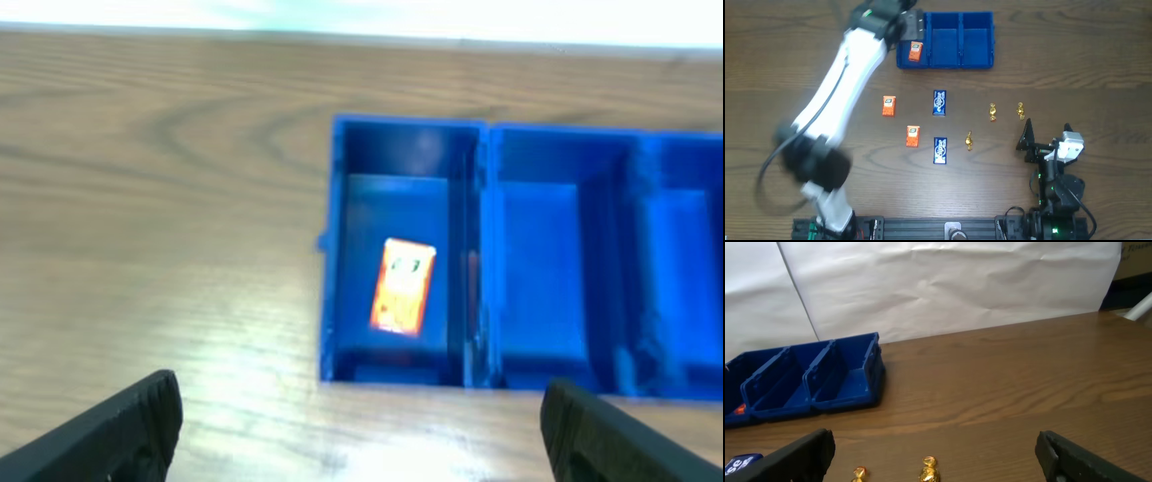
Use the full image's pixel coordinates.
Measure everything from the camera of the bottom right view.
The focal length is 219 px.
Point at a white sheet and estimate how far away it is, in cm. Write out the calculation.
Location: (945, 282)
Opposite edges: (801, 292), (1107, 292)
Apparent size = 1107 - 801 = 306 px
Actual size: about 79.7 cm
Depth = focal length * actual size / apparent size = 219 * 79.7 / 306 = 57.0 cm
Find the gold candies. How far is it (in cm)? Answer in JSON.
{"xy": [928, 471], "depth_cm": 25.9}
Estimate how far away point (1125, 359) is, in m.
0.409
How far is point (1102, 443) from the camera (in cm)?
26.6
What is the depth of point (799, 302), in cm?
53.8
